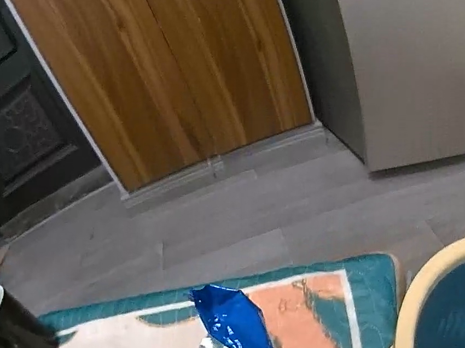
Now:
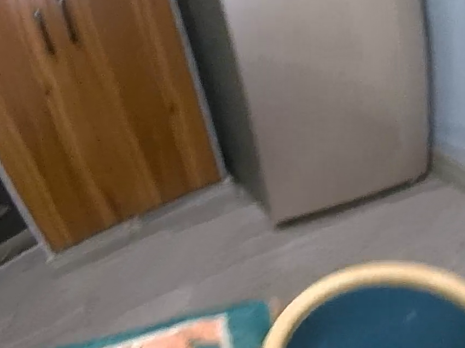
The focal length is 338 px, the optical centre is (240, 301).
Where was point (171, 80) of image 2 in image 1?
[259, 16]
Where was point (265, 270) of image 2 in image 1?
[361, 220]
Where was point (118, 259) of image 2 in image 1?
[200, 199]
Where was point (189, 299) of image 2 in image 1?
[279, 244]
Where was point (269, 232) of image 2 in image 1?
[364, 181]
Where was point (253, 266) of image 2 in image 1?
[348, 215]
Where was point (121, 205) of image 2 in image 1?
[204, 143]
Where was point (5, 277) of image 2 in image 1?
[73, 216]
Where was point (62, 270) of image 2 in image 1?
[137, 208]
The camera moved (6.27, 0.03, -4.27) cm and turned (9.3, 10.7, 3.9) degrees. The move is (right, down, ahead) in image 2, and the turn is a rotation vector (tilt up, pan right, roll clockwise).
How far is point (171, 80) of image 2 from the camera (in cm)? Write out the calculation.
Match in image 1: (259, 16)
Lens distortion: too large to triangulate
Depth by eye ~ 74.1 cm
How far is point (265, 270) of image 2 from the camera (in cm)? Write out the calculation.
Match in image 1: (361, 220)
Lens distortion: too large to triangulate
Depth by eye ~ 79.7 cm
